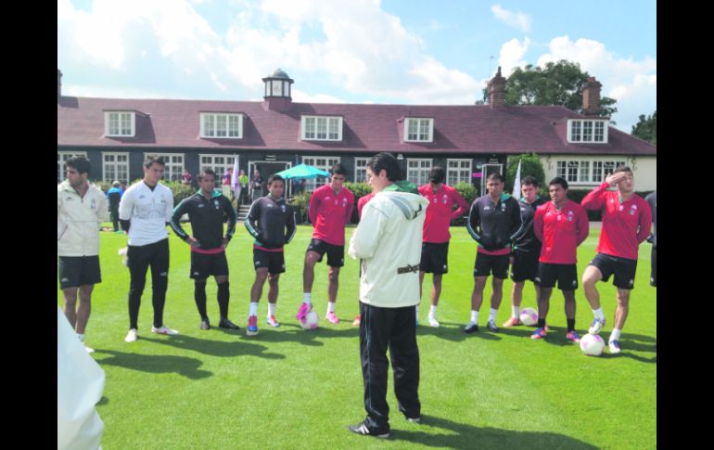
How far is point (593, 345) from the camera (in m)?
6.777
